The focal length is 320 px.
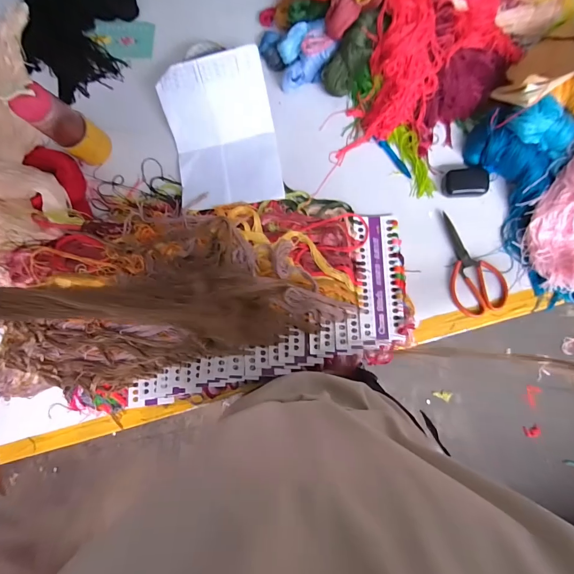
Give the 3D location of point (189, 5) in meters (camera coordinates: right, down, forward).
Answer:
(-0.216, -0.617, 0.722)

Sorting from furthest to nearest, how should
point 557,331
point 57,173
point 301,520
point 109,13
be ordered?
point 557,331, point 109,13, point 57,173, point 301,520

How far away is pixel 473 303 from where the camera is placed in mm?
624

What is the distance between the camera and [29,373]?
68.3 centimetres

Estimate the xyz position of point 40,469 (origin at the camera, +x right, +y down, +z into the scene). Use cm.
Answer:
(-107.0, 79.2, 134.1)

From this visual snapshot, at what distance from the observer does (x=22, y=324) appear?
67.2 cm

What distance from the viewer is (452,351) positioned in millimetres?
1216

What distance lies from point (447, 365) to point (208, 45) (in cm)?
123.0

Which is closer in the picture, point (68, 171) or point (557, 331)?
point (68, 171)

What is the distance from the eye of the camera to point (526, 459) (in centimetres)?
122.8

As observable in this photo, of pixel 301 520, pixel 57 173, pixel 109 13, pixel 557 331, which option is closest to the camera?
pixel 301 520

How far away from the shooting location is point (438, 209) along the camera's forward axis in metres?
0.646

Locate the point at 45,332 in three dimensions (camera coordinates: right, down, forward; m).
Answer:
(-0.506, 0.096, 0.657)

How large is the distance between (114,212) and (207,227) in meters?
0.232

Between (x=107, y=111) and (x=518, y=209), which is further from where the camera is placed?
(x=107, y=111)

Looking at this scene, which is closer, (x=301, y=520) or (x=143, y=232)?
(x=301, y=520)

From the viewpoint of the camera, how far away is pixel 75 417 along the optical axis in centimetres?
69.1

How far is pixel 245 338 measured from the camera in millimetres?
610

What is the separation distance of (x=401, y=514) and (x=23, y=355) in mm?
801

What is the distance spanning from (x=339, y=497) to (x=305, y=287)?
435mm

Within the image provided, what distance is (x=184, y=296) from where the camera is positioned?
1.693ft

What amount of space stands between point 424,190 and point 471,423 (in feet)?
3.149

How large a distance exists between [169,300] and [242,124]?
16.17 inches
